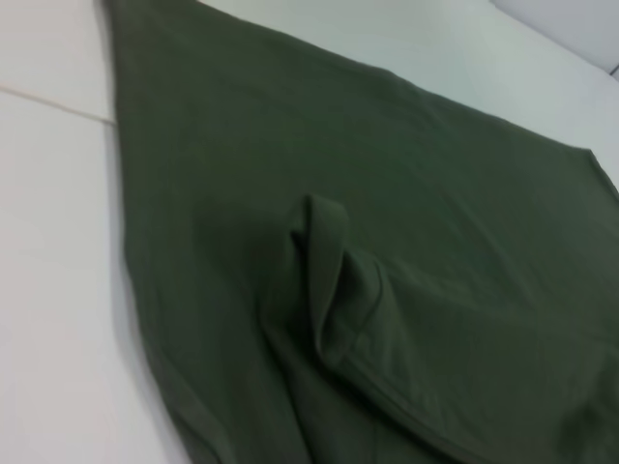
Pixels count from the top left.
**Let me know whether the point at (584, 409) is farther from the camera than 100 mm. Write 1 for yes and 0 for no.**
1

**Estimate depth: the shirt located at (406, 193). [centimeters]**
37.7 cm

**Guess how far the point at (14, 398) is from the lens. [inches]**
7.1 in

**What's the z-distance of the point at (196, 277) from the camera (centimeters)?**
24.3 cm

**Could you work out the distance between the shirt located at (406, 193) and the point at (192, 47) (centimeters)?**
16.0 cm

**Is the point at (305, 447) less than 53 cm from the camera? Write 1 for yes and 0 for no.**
1

